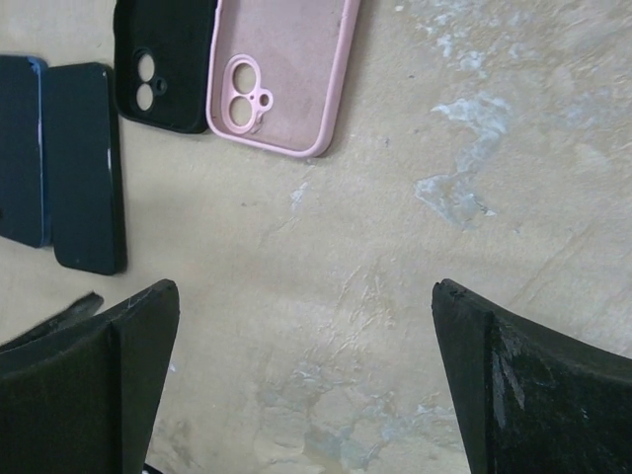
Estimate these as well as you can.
Where along the depth axis is the spot at column 106, row 448, counting from the camera? I need it in centimeters. Digits only.

9.5

Depth reading at the spot at column 106, row 369? I need it in centimeters. Digits only.

9.5

Find the real distance, not the image one, between the spot at column 575, row 61 and the spot at column 106, row 369. I need it in centimeters. Digits only.

19.5

For the log: distance between the spot at column 370, row 117 and the spot at column 533, row 300? I need it in centimeters. Digits only.

11.4

How much distance lies between the spot at column 106, row 448 and the spot at column 20, row 383, point to point? I need it in centimeters. Digits only.

3.7

How far does the camera sit from the spot at column 618, row 213? I need it in centimeters. Digits only.

17.2

